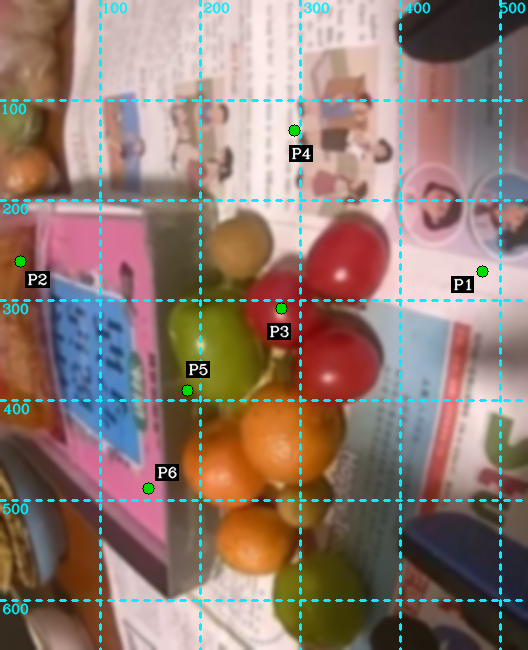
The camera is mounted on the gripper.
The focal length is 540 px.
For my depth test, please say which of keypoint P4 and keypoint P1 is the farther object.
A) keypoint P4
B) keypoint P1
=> A) keypoint P4
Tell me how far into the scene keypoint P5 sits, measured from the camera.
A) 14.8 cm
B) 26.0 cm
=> B) 26.0 cm
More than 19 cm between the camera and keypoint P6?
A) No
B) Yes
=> B) Yes
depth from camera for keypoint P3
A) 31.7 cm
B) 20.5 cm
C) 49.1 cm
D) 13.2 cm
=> B) 20.5 cm
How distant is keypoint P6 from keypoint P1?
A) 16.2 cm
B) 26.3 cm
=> B) 26.3 cm
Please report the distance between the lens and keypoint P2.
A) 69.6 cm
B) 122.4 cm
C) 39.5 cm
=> C) 39.5 cm
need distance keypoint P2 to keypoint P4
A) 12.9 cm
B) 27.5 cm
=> B) 27.5 cm
